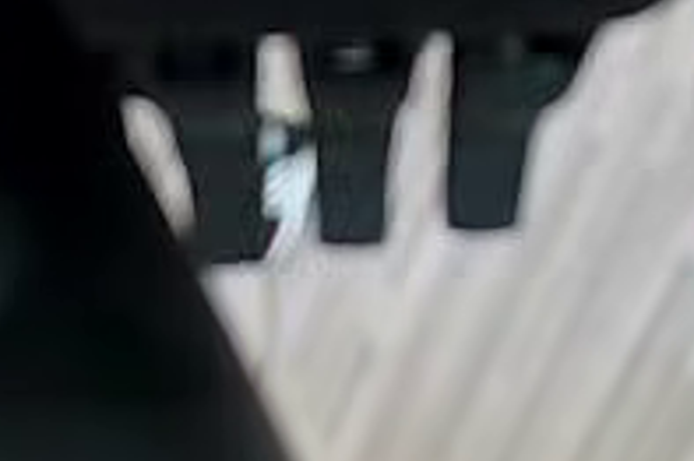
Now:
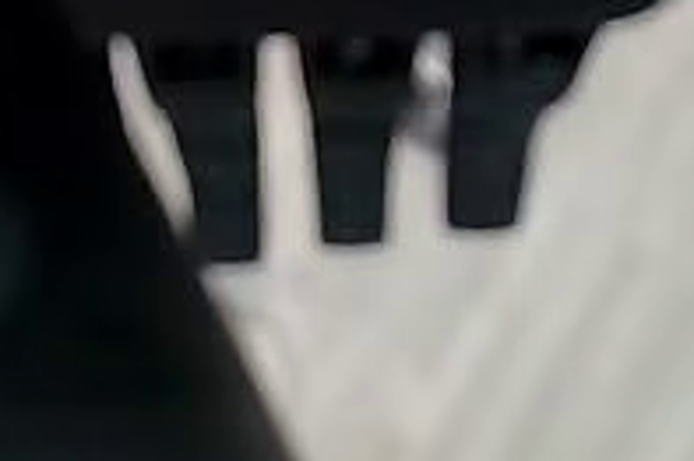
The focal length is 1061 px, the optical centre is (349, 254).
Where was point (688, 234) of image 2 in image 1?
[636, 116]
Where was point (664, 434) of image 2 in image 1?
[618, 313]
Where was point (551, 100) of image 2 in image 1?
on the gripper
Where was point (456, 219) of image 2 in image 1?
on the gripper
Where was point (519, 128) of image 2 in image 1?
on the gripper
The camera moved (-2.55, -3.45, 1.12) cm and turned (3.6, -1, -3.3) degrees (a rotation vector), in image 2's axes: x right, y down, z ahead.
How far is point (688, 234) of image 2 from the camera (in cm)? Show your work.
Match in image 1: (636, 116)
Lens distortion: small
Corrected for the turn = (636, 116) rotated by (-3.6, 1, 3.3) degrees = (660, 200)
Shift in y = 200 - 234 = -34 px
Pixels from centre = 200 - 254 = -54 px
Depth = (focal length * move down - pixels from centre * move ahead) / shift = (1061 * (-3.45) - (-54) * 1.12) / (-34) = (-3660.45 - (-60.48)) / (-34) = -3599.97 / (-34) = 105.9 cm
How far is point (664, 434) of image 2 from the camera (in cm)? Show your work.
Match in image 1: (618, 313)
Lens distortion: small
Corrected for the turn = (618, 313) rotated by (-3.6, 1, 3.3) degrees = (634, 397)
Shift in y = 397 - 434 = -37 px
Pixels from centre = 397 - 254 = 143 px
Depth = (focal length * move down - pixels from centre * move ahead) / shift = (1061 * (-3.45) - 143 * 1.12) / (-37) = (-3660.45 - 160.16) / (-37) = -3820.61 / (-37) = 103.3 cm
